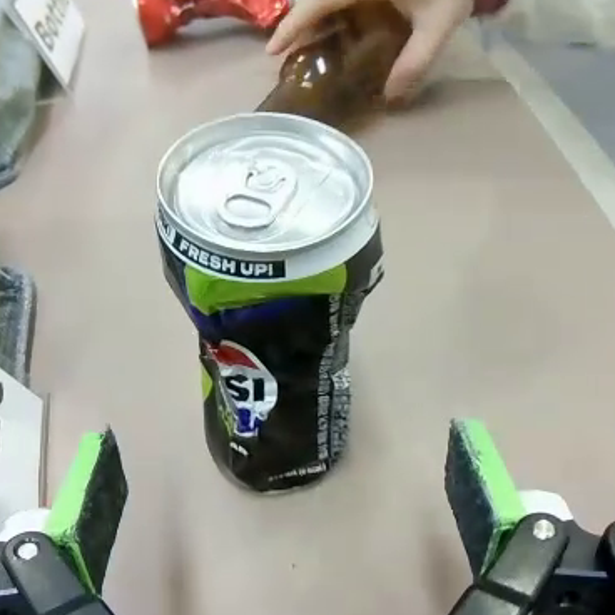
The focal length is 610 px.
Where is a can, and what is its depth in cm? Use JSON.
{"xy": [268, 223], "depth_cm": 13.9}
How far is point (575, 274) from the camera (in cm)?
28.6
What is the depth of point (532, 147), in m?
0.35
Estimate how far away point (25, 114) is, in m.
0.36
